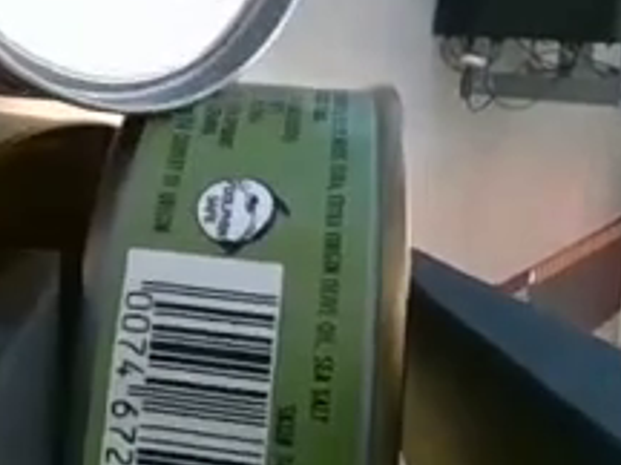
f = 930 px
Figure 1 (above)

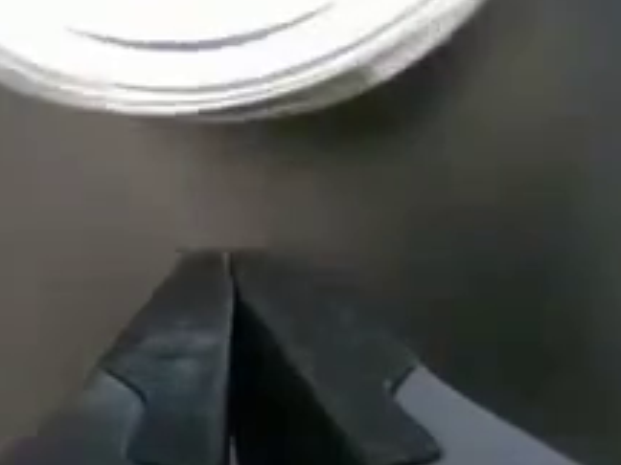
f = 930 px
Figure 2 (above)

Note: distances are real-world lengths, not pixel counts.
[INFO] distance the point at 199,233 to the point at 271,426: 1.9 in
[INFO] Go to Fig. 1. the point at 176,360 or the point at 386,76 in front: the point at 176,360
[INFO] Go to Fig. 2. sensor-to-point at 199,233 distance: 5.1 in
